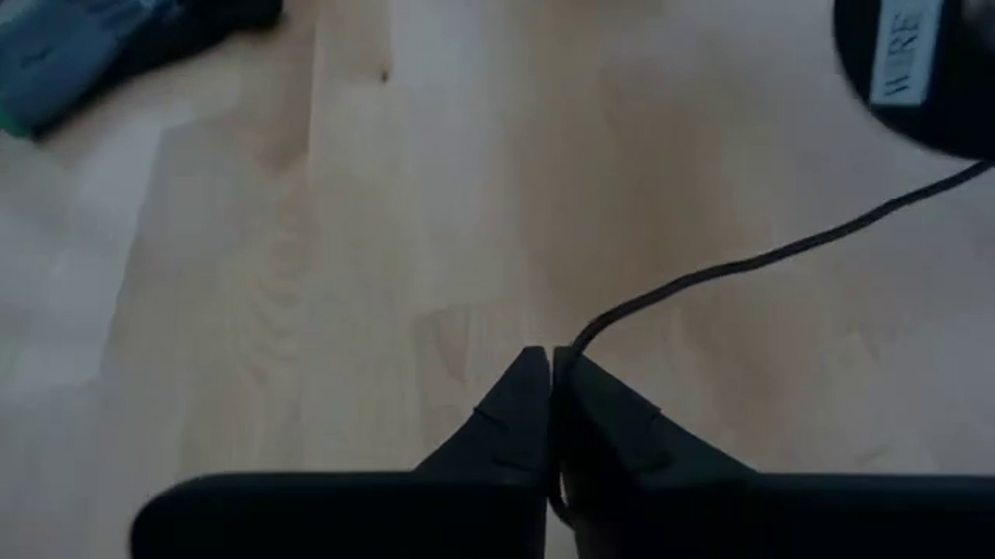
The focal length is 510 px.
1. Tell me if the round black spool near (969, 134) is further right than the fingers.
yes
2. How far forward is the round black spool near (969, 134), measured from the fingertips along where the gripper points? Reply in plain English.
In the gripper's forward direction, the gap from the tips to the round black spool near (969, 134) measures 7.5 centimeters.
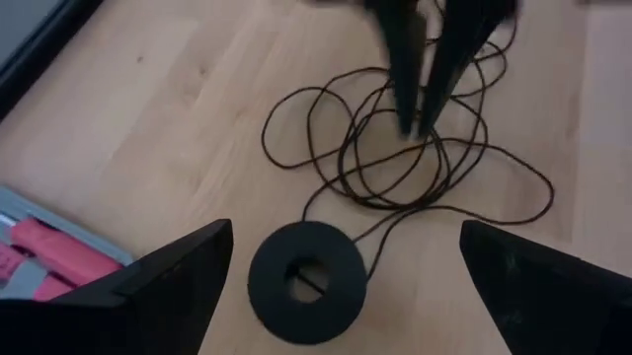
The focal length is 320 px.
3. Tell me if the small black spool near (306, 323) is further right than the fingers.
no
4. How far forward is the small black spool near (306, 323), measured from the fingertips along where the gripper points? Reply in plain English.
In the gripper's forward direction, the gap from the tips to the small black spool near (306, 323) measures 3.8 centimeters.
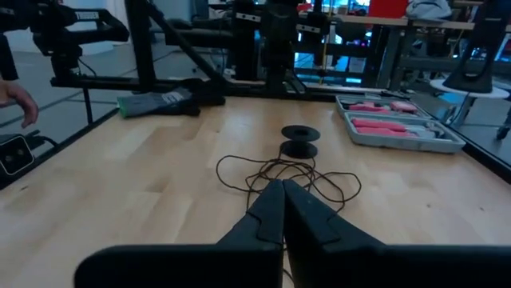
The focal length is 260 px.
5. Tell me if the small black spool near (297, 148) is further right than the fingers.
yes
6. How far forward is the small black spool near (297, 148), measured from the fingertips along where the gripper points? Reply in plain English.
In the gripper's forward direction, the gap from the tips to the small black spool near (297, 148) measures 34.0 centimeters.
